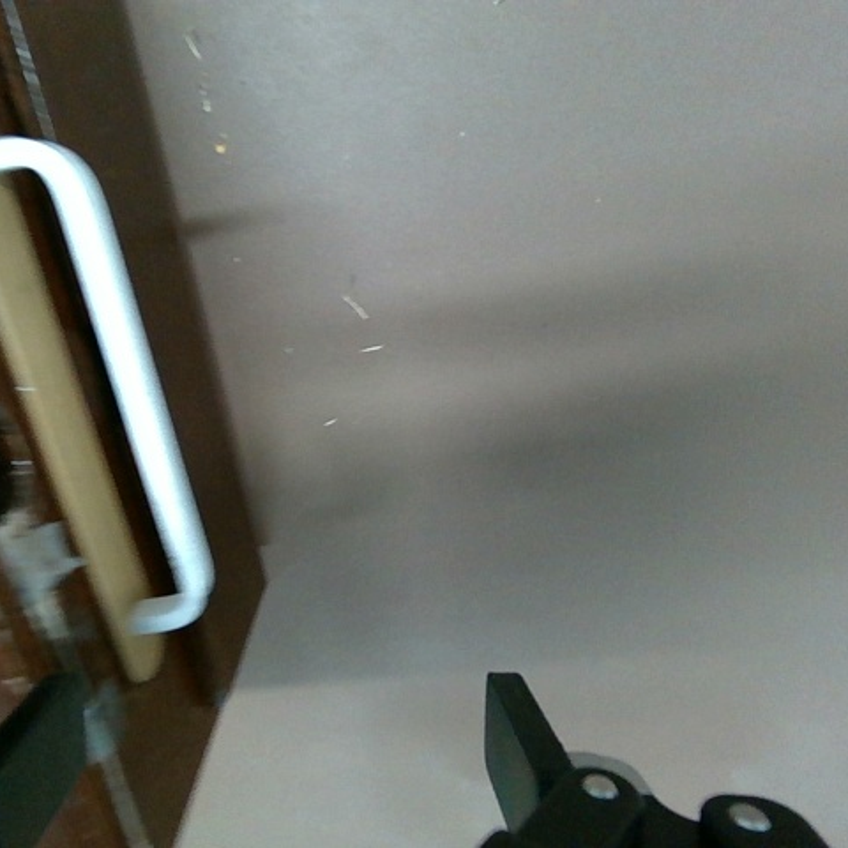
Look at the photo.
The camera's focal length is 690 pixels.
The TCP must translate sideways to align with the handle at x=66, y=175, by 0.063 meters left.
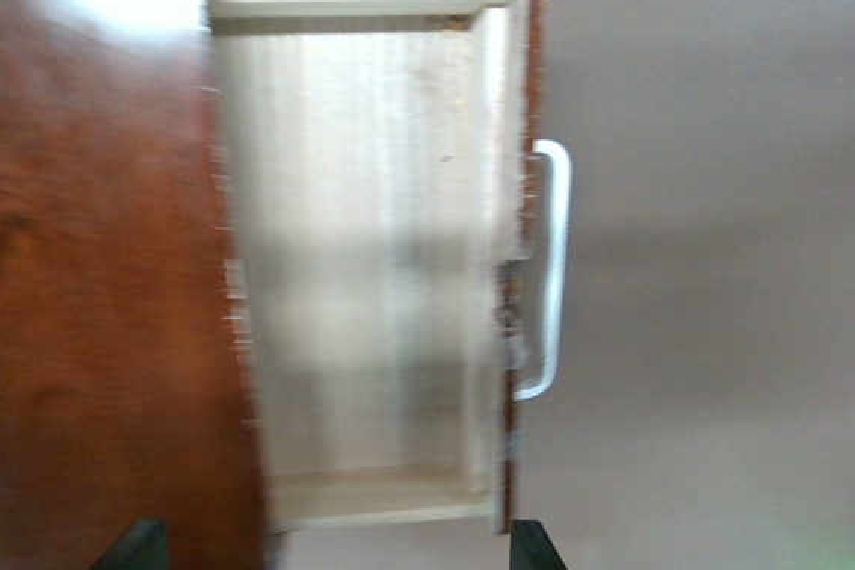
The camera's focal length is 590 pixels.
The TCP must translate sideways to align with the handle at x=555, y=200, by 0.158 meters right.
